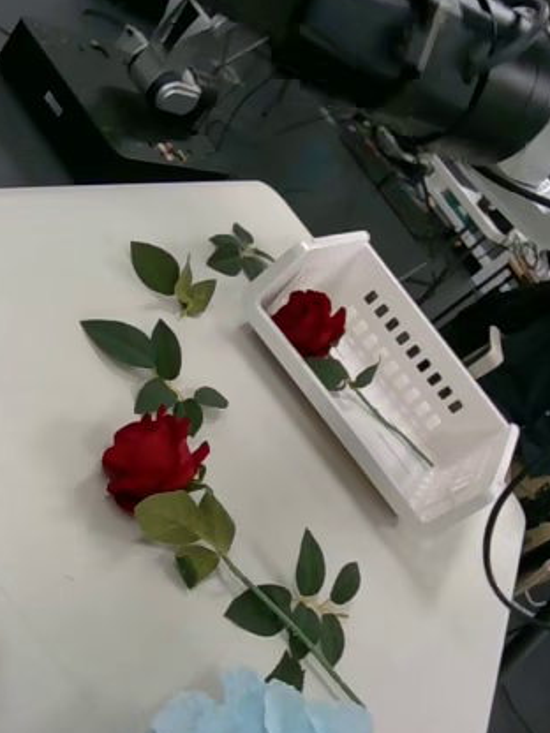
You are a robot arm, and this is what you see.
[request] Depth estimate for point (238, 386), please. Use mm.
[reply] 754 mm.
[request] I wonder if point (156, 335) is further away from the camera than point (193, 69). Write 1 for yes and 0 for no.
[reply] 0
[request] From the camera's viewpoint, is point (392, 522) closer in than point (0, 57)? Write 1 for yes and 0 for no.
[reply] 1
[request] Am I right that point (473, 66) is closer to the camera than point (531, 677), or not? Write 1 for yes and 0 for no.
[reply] 1
